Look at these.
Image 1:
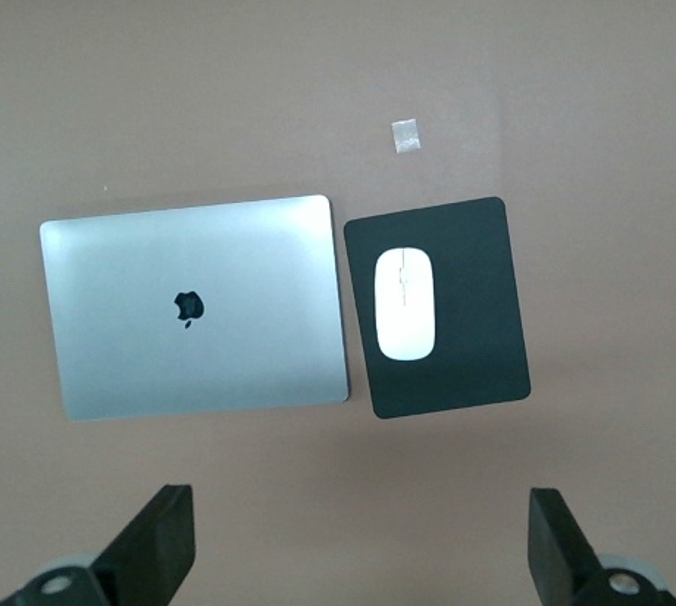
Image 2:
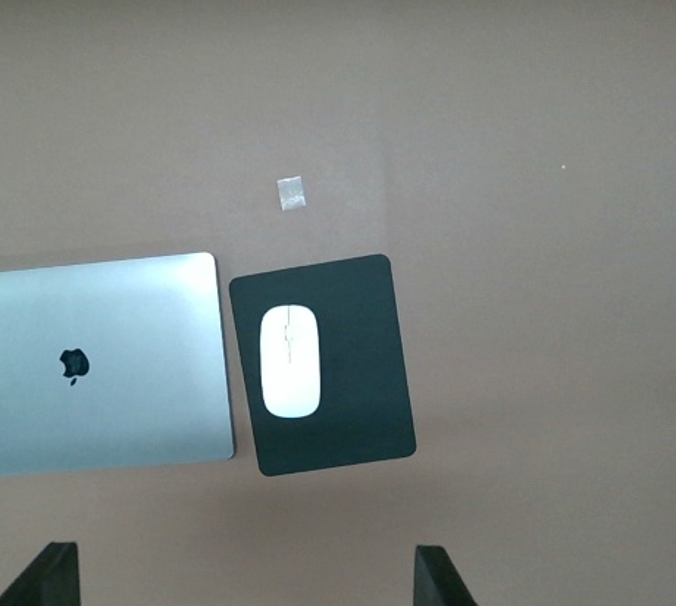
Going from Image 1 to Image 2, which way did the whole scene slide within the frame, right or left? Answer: left
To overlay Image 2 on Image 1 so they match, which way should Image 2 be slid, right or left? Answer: right
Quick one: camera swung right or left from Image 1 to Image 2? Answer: right
